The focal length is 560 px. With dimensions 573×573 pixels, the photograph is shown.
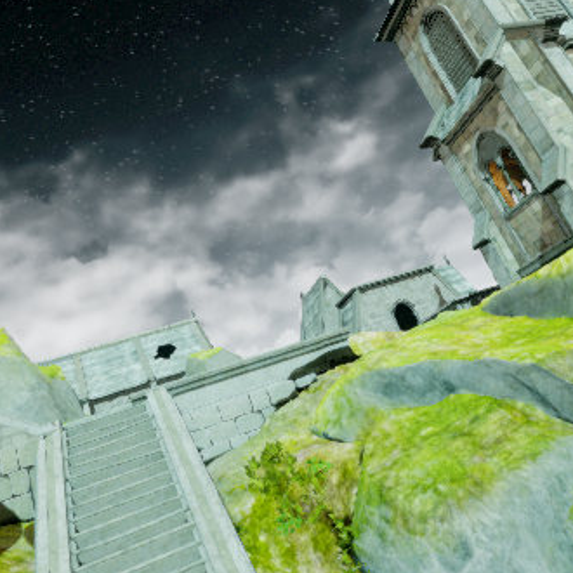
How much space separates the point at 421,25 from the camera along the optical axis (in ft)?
76.2

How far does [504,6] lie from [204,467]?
19058 mm

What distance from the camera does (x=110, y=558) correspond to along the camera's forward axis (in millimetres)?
9159

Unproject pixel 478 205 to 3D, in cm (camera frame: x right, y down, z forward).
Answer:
(740, -321, 2214)

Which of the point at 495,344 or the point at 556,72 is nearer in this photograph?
the point at 495,344

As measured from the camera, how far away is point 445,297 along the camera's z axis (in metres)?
39.4

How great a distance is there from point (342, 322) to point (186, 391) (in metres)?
26.7

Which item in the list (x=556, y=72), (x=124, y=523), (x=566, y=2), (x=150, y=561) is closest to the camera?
(x=150, y=561)

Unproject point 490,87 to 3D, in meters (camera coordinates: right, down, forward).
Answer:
(7.10, -7.04, 19.74)

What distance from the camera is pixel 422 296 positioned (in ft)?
128

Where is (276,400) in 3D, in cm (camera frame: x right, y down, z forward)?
(-29, 280, 1409)

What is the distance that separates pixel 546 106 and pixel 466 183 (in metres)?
4.44

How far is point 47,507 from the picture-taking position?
10.2 m

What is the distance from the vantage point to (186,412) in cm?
1381

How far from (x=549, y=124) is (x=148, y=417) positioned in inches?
607

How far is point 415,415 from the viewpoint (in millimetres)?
11484

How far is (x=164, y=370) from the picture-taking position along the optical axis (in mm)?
50478

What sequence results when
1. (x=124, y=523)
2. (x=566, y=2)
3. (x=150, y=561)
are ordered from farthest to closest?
(x=566, y=2), (x=124, y=523), (x=150, y=561)

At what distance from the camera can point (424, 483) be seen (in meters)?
9.31

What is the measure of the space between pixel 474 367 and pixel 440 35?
1672cm

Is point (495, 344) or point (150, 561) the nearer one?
point (150, 561)

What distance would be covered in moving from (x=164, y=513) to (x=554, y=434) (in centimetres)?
678

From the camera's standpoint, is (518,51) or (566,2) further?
(566,2)
